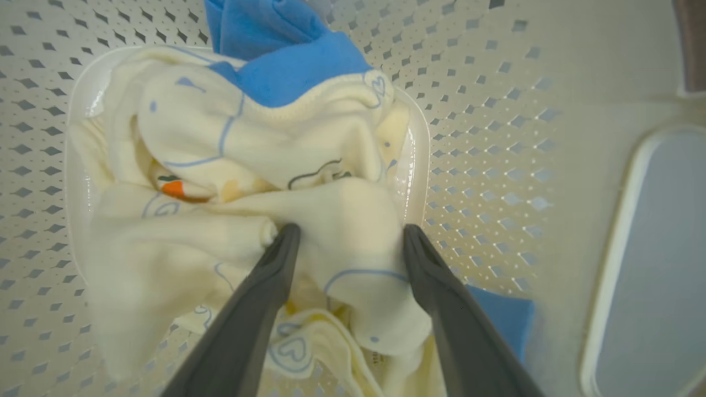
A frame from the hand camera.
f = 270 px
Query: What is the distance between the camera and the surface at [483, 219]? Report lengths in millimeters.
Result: Approximately 216 mm
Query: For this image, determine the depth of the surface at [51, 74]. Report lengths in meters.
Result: Approximately 0.133 m
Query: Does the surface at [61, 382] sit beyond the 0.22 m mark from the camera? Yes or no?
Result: No
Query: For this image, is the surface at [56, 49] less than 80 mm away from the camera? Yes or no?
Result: No
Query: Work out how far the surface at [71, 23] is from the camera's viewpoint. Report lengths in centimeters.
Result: Approximately 12.9 cm
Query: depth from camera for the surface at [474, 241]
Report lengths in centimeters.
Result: Approximately 22.2 cm
